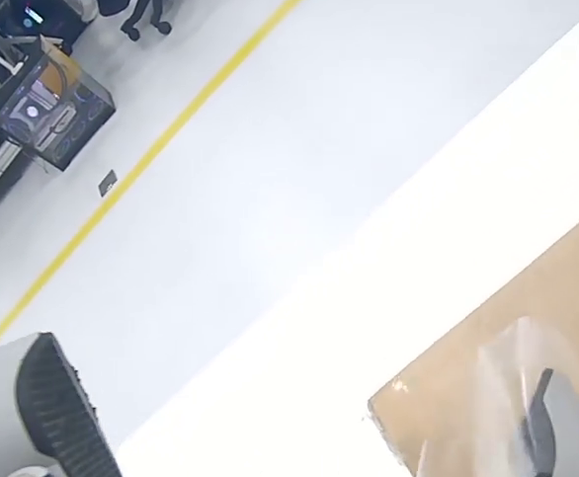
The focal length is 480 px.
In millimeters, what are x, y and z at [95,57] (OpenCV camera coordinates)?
(-1237, -1134, 3318)

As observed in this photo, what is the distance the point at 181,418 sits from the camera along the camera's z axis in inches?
19.91

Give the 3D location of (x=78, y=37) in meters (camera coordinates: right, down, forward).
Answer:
(-1.483, -1.397, 3.679)

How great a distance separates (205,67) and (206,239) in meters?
0.99

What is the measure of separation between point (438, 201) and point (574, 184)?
0.11 m

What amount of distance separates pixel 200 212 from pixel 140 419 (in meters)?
0.77

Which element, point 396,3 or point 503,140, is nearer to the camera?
point 503,140

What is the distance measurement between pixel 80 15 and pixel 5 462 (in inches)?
162.62

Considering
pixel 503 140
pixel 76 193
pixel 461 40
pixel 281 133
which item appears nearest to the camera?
pixel 503 140

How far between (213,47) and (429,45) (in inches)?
46.25

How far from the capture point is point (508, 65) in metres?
1.31

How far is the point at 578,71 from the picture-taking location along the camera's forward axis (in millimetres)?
443

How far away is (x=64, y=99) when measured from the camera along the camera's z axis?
263.6cm

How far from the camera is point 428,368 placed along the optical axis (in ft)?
0.69

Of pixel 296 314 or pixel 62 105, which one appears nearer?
pixel 296 314

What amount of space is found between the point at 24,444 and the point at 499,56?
150.1 cm

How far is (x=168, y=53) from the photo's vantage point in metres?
2.65

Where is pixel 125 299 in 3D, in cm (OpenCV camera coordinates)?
(-62.0, 22.8, 179.2)

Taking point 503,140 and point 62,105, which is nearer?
point 503,140

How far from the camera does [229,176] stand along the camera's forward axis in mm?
1795

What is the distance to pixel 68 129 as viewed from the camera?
2682 mm

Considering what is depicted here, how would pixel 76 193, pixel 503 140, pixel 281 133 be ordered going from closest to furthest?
pixel 503 140, pixel 281 133, pixel 76 193

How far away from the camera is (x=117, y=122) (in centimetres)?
262.1
